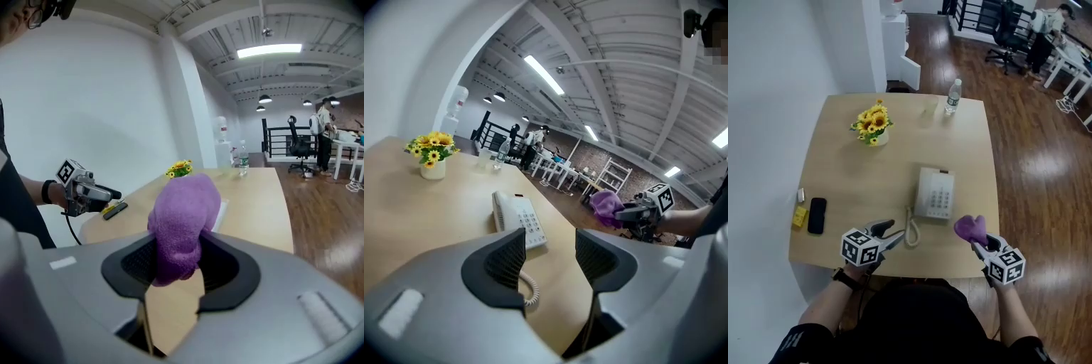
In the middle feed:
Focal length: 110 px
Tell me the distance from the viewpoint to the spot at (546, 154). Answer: 3.41m
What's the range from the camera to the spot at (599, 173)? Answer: 4.29m
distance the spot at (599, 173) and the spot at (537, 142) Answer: 2.97m
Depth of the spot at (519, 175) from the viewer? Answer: 0.83m
